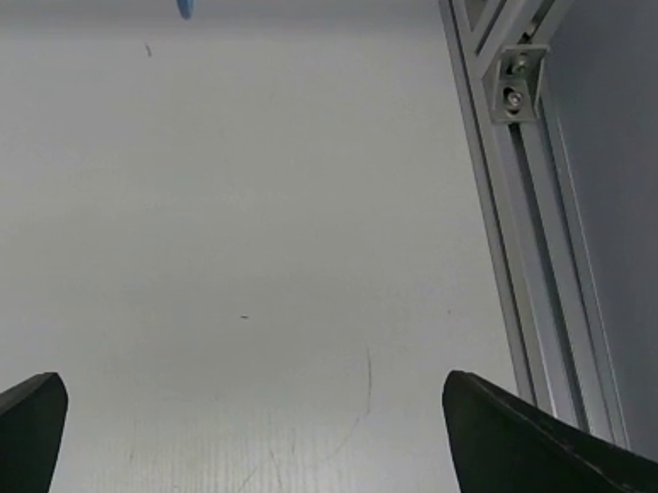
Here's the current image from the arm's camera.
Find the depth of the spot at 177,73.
Around 21.4 inches.

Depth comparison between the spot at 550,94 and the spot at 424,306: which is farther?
The spot at 550,94.

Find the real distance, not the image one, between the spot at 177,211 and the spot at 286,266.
Around 3.6 inches.

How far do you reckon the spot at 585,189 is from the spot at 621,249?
Around 2.5 inches.

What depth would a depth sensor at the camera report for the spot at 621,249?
Around 19.8 inches.

